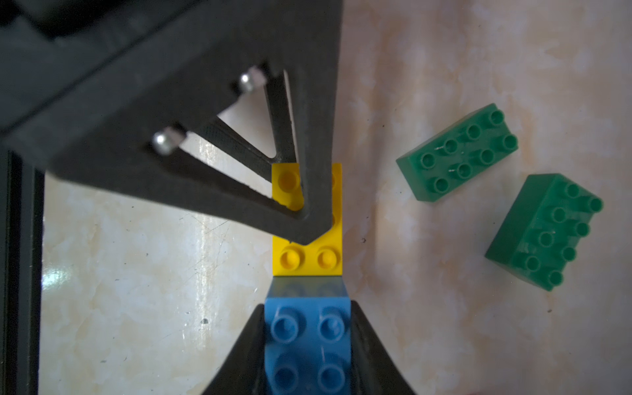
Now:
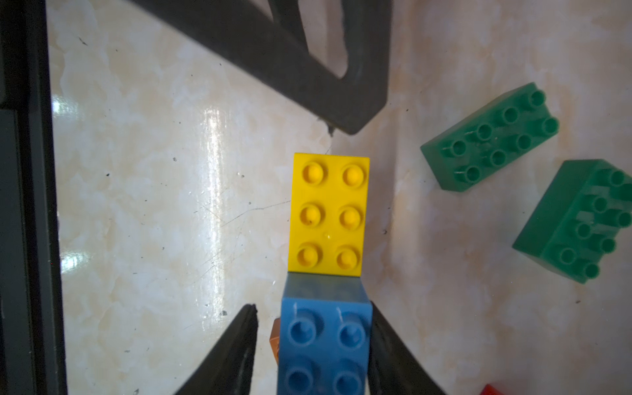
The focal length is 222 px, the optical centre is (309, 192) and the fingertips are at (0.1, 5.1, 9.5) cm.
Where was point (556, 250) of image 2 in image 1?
[522, 257]
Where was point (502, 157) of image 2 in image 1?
[468, 170]
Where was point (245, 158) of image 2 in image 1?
[230, 169]
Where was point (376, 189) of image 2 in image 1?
[354, 198]
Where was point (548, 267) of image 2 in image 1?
[517, 275]
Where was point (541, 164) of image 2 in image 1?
[508, 178]
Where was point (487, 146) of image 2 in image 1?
[455, 160]
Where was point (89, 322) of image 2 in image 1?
[66, 330]
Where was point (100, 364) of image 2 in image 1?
[74, 375]
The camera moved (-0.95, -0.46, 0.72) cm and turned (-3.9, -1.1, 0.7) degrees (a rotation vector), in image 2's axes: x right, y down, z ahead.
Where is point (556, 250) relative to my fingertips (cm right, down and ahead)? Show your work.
Match in image 1: (522, 257)
Lens distortion: small
Corrected for the turn = (522, 257) rotated by (3.9, 1.1, -0.7) degrees = (527, 239)
Shift in x = 527 − 556 = -29 px
Pixels from centre = 527 − 309 = 218 px
Depth = (focal length × move right − pixels from centre × move ahead) / shift = (222 × (-0.95) − 218 × 0.72) / (-29) = (-210.9 − 156.96) / (-29) = -367.86 / (-29) = 12.7 cm
Right of the camera ≈ 14.2 cm
Down from the camera ≈ 3.1 cm
From the fingertips = (right, down, depth) − fingertips = (14.2, 3.1, 12.7) − (0.1, 5.1, 9.5) = (14.1, -2.0, 3.2) cm
Between the fingers? no
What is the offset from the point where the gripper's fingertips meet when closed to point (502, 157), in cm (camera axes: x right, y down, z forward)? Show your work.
Match in image 1: (468, 170)
Lens distortion: small
Corrected for the turn = (468, 170) rotated by (3.9, 1.1, -0.7) degrees = (476, 152)
Shift in x = 476 − 502 = -26 px
Pixels from centre = 476 − 309 = 167 px
Depth = (focal length × move right − pixels from centre × move ahead) / shift = (222 × (-0.95) − 167 × 0.72) / (-26) = (-210.9 − 120.24) / (-26) = -331.14 / (-26) = 12.7 cm
Right of the camera ≈ 11.1 cm
Down from the camera ≈ -1.8 cm
From the fingertips = (right, down, depth) − fingertips = (11.1, -1.8, 12.7) − (0.1, 5.1, 9.5) = (11.0, -6.9, 3.2) cm
Between the fingers? no
